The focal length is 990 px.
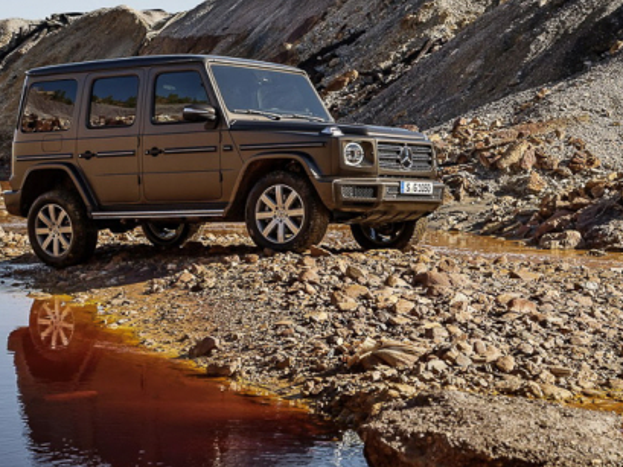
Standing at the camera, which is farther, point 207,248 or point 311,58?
point 311,58

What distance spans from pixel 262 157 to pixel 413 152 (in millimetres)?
1729

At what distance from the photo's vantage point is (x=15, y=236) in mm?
17789

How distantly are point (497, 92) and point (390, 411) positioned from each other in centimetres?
2651

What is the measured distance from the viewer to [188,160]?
428 inches

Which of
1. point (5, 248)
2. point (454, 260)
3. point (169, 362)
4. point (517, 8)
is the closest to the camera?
point (169, 362)

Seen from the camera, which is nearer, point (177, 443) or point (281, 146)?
point (177, 443)

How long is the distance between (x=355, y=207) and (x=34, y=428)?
4.90 metres

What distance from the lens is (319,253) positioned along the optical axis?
1026 centimetres

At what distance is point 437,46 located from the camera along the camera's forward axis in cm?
3813

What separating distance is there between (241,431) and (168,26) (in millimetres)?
63421

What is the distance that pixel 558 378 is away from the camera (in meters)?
6.76

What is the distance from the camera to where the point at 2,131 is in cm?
5721

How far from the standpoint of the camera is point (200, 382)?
23.6 ft

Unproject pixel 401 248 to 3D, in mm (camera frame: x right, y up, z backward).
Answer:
(1058, -180, -11574)

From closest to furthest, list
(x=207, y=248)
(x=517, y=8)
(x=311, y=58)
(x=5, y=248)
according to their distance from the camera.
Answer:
(x=207, y=248) → (x=5, y=248) → (x=517, y=8) → (x=311, y=58)

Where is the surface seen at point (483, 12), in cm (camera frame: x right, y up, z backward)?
(700, 895, -4030)

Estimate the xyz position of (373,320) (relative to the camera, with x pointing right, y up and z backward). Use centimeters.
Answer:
(51, -71, -803)

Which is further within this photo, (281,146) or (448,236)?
(448,236)

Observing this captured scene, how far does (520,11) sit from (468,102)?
528cm

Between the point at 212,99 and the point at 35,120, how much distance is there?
104 inches

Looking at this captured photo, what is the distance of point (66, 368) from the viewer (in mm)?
7704

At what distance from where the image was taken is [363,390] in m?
6.33
